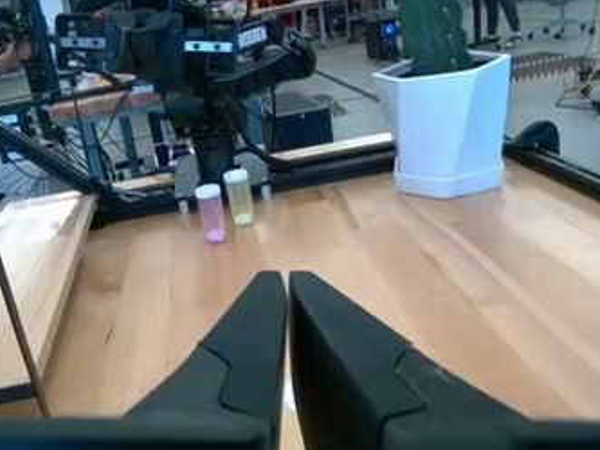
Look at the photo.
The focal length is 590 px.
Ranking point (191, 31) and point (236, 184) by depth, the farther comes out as point (236, 184).
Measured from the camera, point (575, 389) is 36.5 cm away.
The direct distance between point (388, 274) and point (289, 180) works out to 28.2 cm.
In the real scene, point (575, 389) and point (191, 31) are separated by 44.5 cm, point to point.
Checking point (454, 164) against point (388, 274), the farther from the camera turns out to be point (454, 164).
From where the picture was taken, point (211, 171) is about 72.6 cm away.
